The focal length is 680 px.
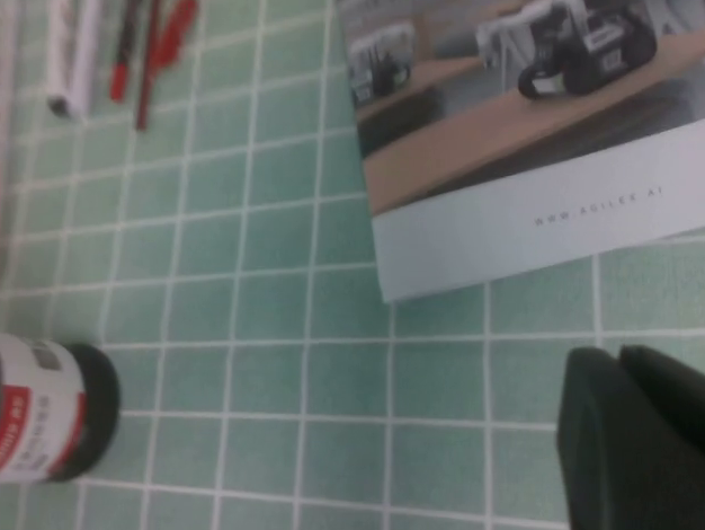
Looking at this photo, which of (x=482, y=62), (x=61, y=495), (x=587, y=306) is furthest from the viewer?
(x=61, y=495)

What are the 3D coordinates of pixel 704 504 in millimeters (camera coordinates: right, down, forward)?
(33, 23, 65)

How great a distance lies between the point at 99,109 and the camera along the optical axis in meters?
0.48

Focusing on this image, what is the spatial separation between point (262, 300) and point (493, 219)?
135mm

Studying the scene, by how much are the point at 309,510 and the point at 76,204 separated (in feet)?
0.87

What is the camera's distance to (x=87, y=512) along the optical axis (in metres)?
0.40

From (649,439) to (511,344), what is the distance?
0.23 metres

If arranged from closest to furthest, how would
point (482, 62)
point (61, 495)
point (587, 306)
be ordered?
1. point (587, 306)
2. point (482, 62)
3. point (61, 495)

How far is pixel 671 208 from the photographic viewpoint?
29.4 cm

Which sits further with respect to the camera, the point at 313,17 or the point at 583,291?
the point at 313,17

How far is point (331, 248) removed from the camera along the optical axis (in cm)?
36.6

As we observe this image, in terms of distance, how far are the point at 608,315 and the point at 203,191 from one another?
244mm

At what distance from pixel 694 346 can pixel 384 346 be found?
136 millimetres

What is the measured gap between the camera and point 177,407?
38.5cm

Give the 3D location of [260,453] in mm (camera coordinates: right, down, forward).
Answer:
(-48, 99, 355)

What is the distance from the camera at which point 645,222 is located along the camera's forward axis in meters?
0.30

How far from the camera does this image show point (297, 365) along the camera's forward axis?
358 mm

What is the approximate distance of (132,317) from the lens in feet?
1.36

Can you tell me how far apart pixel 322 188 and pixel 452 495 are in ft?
0.57

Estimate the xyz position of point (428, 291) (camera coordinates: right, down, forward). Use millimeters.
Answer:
(37, 13, 332)

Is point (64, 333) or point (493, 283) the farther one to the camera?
point (64, 333)

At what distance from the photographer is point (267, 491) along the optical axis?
348 millimetres

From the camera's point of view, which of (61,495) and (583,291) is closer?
(583,291)
